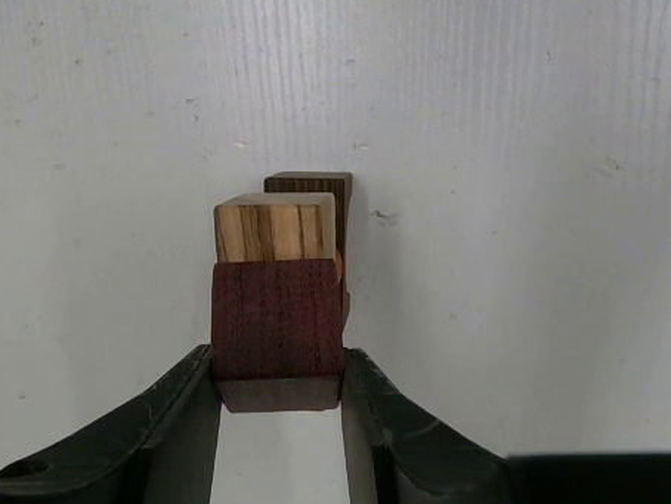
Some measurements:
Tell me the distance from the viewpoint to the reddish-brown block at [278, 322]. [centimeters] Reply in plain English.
From where the picture was taken, the reddish-brown block at [278, 322] is about 13.0cm away.
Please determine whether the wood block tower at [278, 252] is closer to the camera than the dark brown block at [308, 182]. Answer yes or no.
yes
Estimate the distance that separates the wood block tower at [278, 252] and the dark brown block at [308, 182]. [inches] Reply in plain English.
As the crow flies, the wood block tower at [278, 252] to the dark brown block at [308, 182] is 2.4in.
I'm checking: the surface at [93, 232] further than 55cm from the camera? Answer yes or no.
no
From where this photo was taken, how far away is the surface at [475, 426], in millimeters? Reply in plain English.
From the viewpoint of this photo, the surface at [475, 426] is 250mm away.
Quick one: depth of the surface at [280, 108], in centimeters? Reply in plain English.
The surface at [280, 108] appears at a camera distance of 23.2cm.
